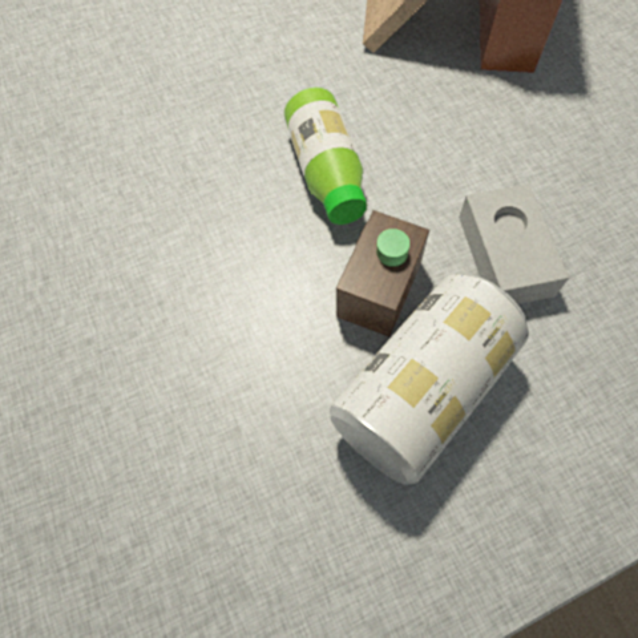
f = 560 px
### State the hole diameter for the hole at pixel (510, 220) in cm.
About 2.4 centimeters.

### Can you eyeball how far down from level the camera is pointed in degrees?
About 66°.

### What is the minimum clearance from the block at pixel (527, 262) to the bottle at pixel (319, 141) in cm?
About 7.1 centimeters.

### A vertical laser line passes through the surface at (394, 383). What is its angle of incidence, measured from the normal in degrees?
About 17°.

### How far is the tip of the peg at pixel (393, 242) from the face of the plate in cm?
About 1.2 centimeters.

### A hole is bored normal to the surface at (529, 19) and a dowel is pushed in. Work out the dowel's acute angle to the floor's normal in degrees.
About 90°.

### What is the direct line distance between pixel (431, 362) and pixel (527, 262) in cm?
About 12.1 centimeters.

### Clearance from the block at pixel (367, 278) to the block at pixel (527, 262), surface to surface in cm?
About 3.9 centimeters.

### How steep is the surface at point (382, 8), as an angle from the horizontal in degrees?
About 53°.

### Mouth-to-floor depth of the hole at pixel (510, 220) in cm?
About 0.8 centimeters.

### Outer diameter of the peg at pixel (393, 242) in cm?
About 2.1 centimeters.

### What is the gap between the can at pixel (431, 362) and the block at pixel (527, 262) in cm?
About 1.9 centimeters.

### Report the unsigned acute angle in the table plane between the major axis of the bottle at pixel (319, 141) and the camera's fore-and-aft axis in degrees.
About 12°.

